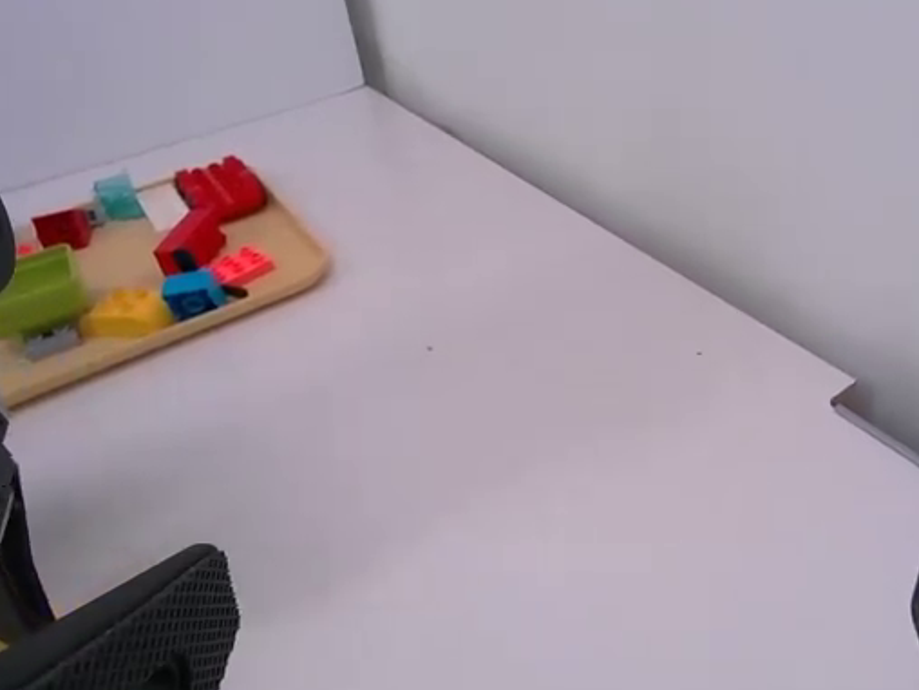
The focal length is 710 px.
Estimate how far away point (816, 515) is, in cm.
34.7
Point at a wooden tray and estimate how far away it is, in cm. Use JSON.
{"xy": [116, 258], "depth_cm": 58.5}
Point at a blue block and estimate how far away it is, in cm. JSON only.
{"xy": [192, 294], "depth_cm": 48.6}
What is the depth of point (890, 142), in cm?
36.9
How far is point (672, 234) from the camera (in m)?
0.546
